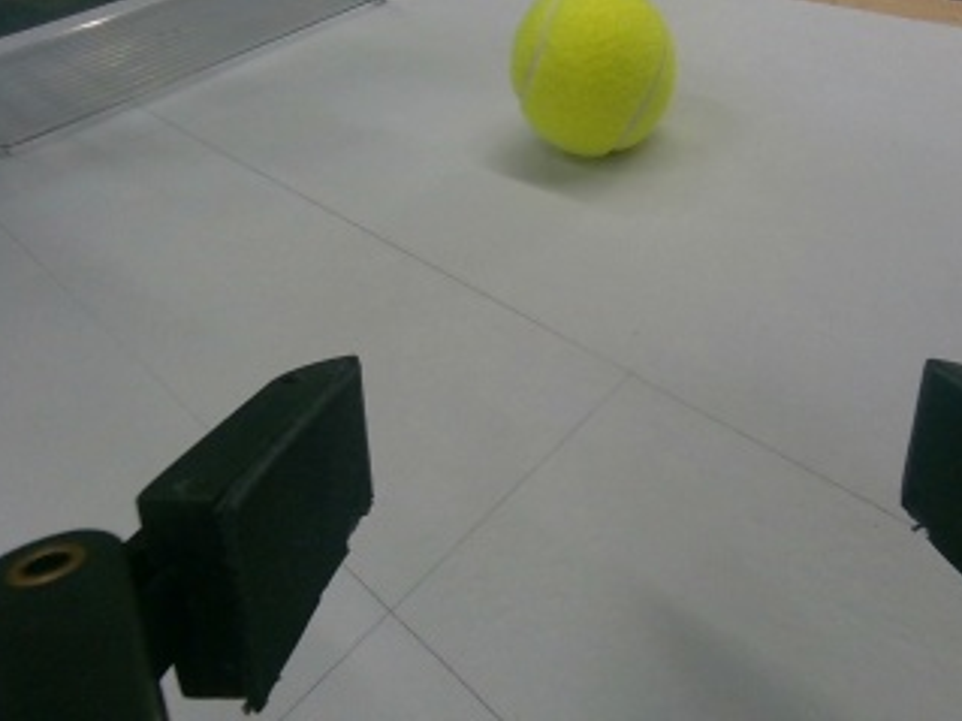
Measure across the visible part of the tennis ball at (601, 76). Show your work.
Real span: about 6.2 cm
Edge pixels: (514, 76), (674, 76)
Apparent span = 674 - 514 = 160 px
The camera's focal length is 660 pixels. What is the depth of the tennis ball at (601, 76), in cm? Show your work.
Depth = focal length * real span / apparent span = 660 * 6.2 / 160 = 25.6 cm
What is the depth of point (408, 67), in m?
0.369
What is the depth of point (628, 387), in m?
0.196
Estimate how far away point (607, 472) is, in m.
0.176
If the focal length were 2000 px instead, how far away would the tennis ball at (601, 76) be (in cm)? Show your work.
Depth = focal length * real span / apparent span = 2000 * 6.2 / 160 = 77.5 cm
